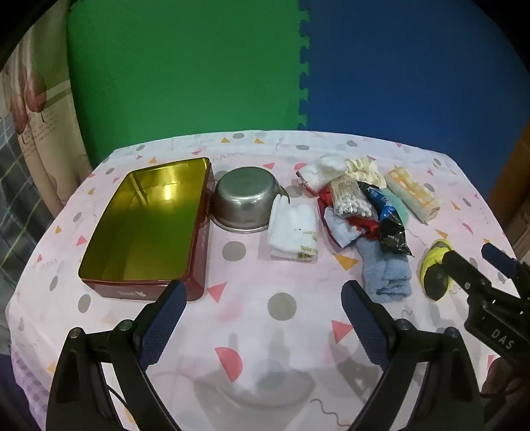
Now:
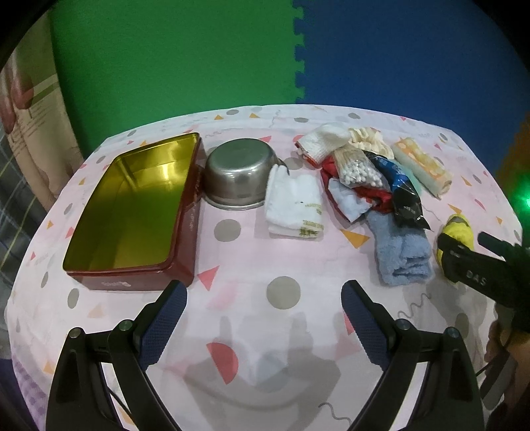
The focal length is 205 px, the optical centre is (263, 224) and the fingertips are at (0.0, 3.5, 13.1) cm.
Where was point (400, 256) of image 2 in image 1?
[382, 278]
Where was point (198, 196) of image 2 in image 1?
[207, 218]
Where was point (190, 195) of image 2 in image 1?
[202, 216]
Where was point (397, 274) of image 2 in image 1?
[380, 292]
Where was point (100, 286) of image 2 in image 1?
[115, 294]
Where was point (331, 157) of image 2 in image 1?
[328, 188]
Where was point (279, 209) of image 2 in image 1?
[281, 236]
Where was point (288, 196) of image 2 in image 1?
[289, 224]
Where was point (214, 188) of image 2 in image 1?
[222, 212]
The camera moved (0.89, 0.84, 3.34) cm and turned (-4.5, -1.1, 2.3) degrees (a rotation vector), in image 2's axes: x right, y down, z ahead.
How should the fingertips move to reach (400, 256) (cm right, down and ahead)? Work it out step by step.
Same point in image 1: (382, 278)
Lens distortion: too large to triangulate
Depth ≈ 15.6 cm
Right of the camera ≈ 12.6 cm
Down from the camera ≈ 2.9 cm
Offset = (right, down, depth) − fingertips = (12.6, 2.9, 15.6) − (0.0, 3.5, 13.1) = (12.6, -0.6, 2.5) cm
Between the fingers? no
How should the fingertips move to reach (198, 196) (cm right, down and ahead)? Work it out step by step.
Same point in image 1: (207, 218)
Lens distortion: too large to triangulate
Depth ≈ 25.1 cm
Right of the camera ≈ -8.4 cm
Down from the camera ≈ -3.6 cm
Offset = (right, down, depth) − fingertips = (-8.4, -3.6, 25.1) − (0.0, 3.5, 13.1) = (-8.4, -7.1, 12.0) cm
Between the fingers? no
